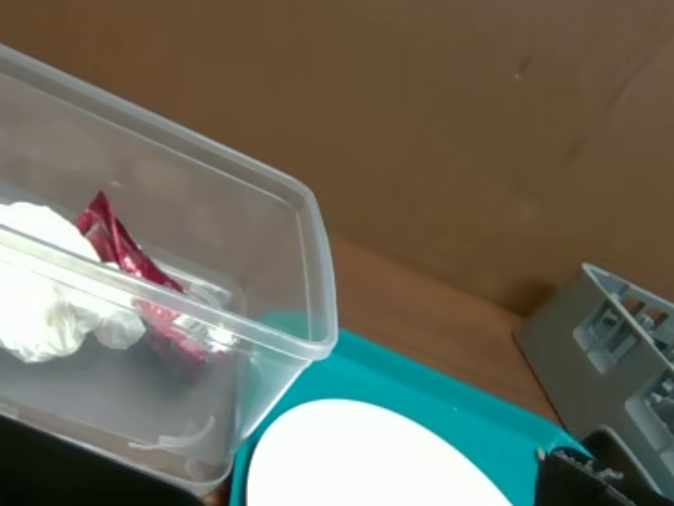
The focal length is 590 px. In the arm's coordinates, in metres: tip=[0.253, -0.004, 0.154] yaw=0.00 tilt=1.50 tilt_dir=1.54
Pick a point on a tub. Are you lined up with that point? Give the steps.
Tub: at (275, 244)
Spot straight below the gripper: below the picture
Error right in the picture: about 0.059 m
Error up in the picture: about 0.282 m
Picture right, in the arm's axes = (cos(yaw), sin(yaw)) = (cos(0.00), sin(0.00)) = (1.000, 0.000)
Picture up, in the arm's axes = (-sin(yaw), cos(yaw)) = (0.000, 1.000)
Move = error right * picture right + error up * picture up = 0.059 * (1.000, 0.000) + 0.282 * (0.000, 1.000) = (0.059, 0.282) m
New position = tip + move = (0.253, -0.004) + (0.059, 0.282) = (0.312, 0.278) m
Length of the move = sqrt(0.059^2 + 0.282^2) = 0.288 m
Lined up (within 0.02 m)? 0.288 >= 0.02, so no
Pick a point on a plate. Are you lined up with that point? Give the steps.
Plate: at (383, 497)
Spot straight below the gripper: below the picture
Error right in the picture: about 0.157 m
Error up in the picture: about 0.158 m
Picture right, in the arm's axes = (cos(yaw), sin(yaw)) = (cos(0.00), sin(0.00)) = (1.000, 0.000)
Picture up, in the arm's axes = (-sin(yaw), cos(yaw)) = (0.000, 1.000)
Move = error right * picture right + error up * picture up = 0.157 * (1.000, 0.000) + 0.158 * (0.000, 1.000) = (0.157, 0.158) m
New position = tip + move = (0.253, -0.004) + (0.157, 0.158) = (0.410, 0.154) m
Length of the move = sqrt(0.157^2 + 0.158^2) = 0.223 m
Lined up (within 0.02 m)? 0.223 >= 0.02, so no
